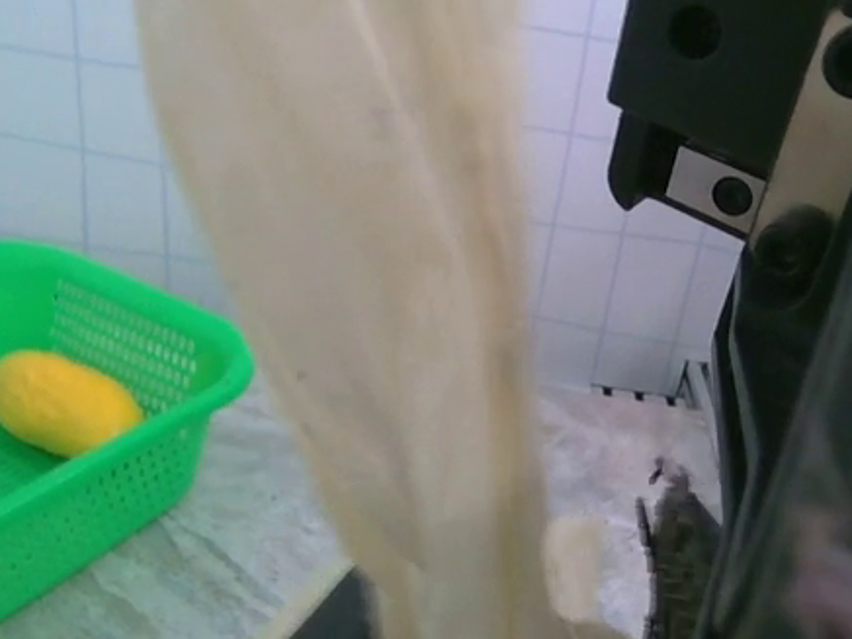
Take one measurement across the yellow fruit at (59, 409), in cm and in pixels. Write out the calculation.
Physical size ~ 5.2 cm
Edge pixels: (43, 447), (79, 365)
Size in pixels = sqrt((79 - 43)**2 + (447 - 365)**2) = 90 px
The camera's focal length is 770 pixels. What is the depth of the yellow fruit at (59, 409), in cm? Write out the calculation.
Distance from the camera = focal length * physical size / size in pixels = 770 * 5.2 / 90 = 44.5 cm
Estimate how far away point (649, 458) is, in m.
0.59
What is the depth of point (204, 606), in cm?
40.6
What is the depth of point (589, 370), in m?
0.75
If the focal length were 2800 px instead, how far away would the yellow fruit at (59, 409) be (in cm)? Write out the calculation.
Distance from the camera = focal length * physical size / size in pixels = 2800 * 5.2 / 90 = 161.8 cm
